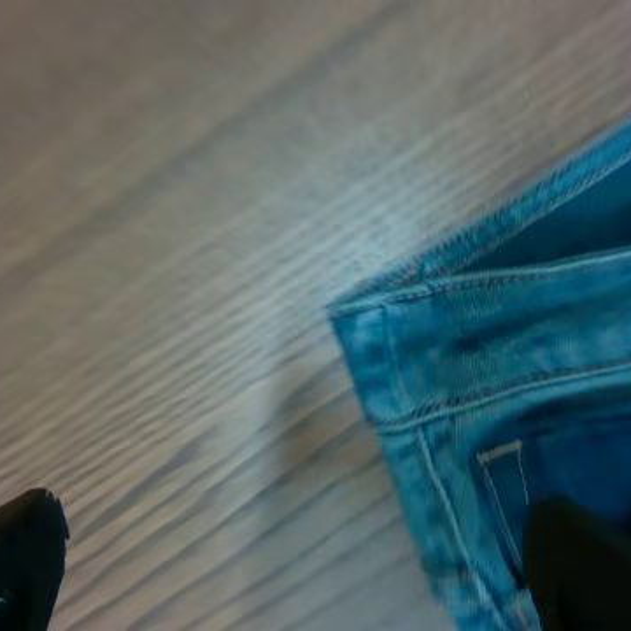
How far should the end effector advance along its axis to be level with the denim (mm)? 57 mm
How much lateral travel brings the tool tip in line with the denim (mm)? Right 80 mm
